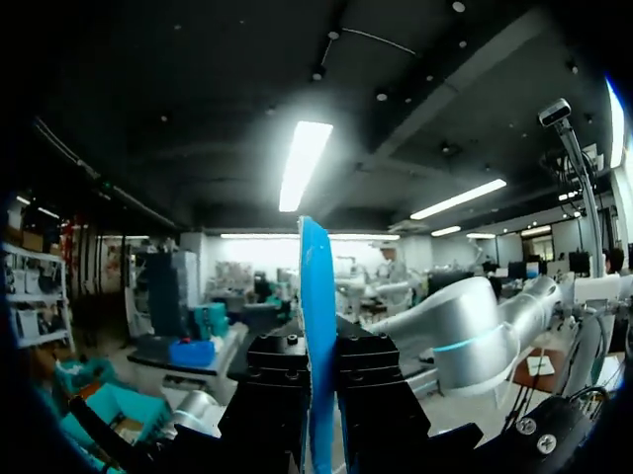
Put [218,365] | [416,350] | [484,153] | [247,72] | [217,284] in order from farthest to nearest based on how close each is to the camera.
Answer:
1. [217,284]
2. [484,153]
3. [247,72]
4. [218,365]
5. [416,350]

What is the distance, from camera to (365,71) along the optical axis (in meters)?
1.426

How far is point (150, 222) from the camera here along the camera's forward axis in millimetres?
4253

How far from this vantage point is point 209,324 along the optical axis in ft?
5.612

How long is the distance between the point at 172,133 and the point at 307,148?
6.503ft

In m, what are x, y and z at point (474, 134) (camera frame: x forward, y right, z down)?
(1.991, 2.048, -1.464)

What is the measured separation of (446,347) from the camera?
0.734 feet

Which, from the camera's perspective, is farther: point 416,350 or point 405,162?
point 405,162

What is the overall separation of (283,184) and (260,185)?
1.285 metres

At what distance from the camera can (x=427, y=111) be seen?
1.416 m

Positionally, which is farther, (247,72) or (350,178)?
(350,178)

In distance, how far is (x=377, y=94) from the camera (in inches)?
67.02

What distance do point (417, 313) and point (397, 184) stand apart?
388.7 cm

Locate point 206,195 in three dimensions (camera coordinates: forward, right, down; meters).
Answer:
(3.981, -2.546, -1.046)

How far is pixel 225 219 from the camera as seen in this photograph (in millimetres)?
4909

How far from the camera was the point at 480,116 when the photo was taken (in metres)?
1.610

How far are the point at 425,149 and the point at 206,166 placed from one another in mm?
3478
